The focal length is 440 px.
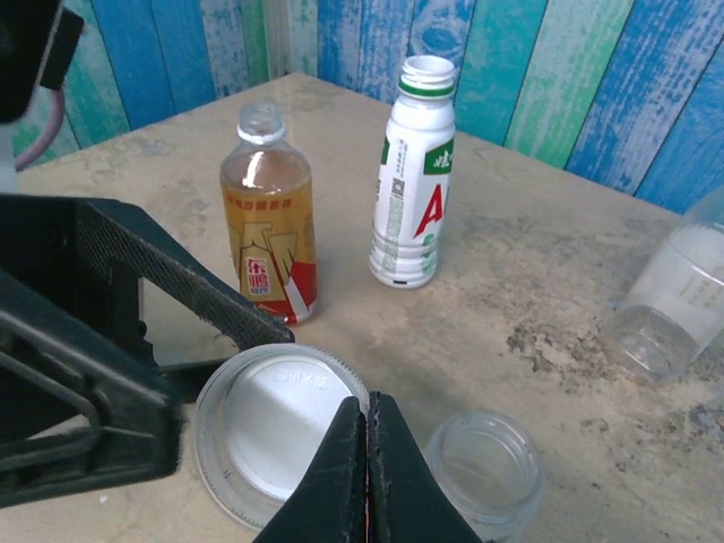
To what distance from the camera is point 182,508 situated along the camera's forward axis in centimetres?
27.7

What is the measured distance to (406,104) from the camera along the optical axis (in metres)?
0.315

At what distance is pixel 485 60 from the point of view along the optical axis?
616mm

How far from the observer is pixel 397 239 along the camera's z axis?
380 mm

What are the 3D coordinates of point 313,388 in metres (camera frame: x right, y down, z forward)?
(-0.012, 0.029, 0.106)

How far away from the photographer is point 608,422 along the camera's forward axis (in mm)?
334

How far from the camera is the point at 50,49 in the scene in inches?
4.69

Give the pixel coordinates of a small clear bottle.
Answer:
(487,464)

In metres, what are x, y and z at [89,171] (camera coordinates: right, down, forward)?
(-0.342, -0.122, 0.551)

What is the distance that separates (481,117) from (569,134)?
0.427 ft

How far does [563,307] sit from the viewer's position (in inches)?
16.48

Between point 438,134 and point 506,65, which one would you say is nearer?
point 438,134

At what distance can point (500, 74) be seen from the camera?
2.011ft

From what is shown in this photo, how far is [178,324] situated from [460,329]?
24.8cm

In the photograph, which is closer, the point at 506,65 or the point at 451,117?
the point at 451,117

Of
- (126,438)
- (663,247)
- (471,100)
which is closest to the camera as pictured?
(126,438)

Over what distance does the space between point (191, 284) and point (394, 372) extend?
26.0 centimetres

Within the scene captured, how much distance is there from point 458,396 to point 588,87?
0.439m
